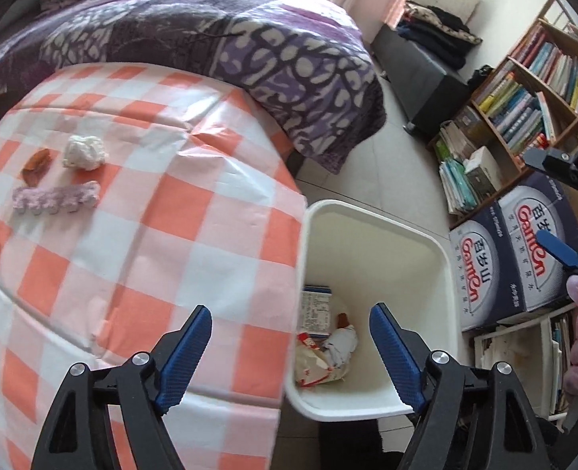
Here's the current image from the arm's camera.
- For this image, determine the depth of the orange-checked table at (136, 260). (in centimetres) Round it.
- 18 centimetres
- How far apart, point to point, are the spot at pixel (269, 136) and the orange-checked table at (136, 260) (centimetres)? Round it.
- 35 centimetres
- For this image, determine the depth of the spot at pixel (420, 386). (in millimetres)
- 59 millimetres
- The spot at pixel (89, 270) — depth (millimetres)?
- 157 millimetres
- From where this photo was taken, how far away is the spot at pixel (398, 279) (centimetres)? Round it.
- 36 centimetres
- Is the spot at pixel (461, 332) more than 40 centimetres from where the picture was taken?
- yes
